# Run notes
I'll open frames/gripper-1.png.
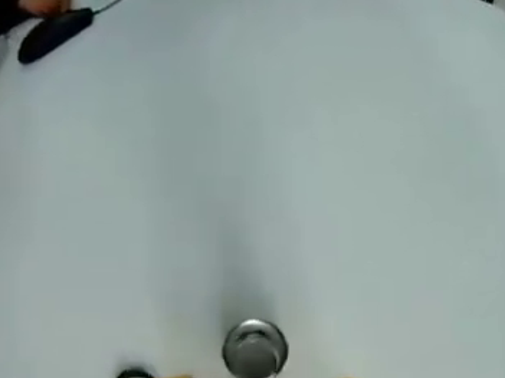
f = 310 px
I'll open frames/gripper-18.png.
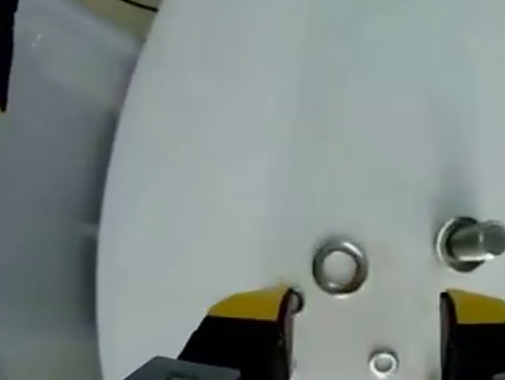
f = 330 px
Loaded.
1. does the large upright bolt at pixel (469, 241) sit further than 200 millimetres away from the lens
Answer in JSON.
{"estimate": false}
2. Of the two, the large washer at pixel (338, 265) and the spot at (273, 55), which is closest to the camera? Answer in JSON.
{"estimate": "large washer at pixel (338, 265)"}
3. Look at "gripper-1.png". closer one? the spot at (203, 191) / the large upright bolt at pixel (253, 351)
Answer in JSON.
{"estimate": "large upright bolt at pixel (253, 351)"}
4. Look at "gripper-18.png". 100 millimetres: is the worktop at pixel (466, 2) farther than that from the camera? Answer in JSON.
{"estimate": true}
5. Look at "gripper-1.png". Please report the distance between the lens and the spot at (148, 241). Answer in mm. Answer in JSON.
{"estimate_mm": 194}
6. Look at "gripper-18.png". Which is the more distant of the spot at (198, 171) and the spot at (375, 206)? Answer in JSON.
{"estimate": "spot at (198, 171)"}
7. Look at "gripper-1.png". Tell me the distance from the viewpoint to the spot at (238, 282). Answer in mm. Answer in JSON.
{"estimate_mm": 181}
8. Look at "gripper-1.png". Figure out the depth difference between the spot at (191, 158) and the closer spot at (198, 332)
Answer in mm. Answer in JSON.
{"estimate_mm": 53}
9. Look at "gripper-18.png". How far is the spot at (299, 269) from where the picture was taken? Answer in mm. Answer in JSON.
{"estimate_mm": 211}
